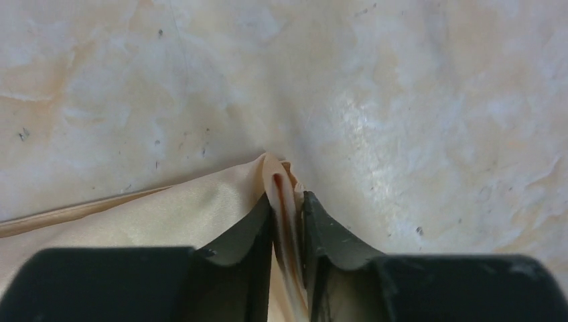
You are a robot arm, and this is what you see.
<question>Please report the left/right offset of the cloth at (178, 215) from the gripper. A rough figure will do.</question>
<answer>0.06 m to the left.</answer>
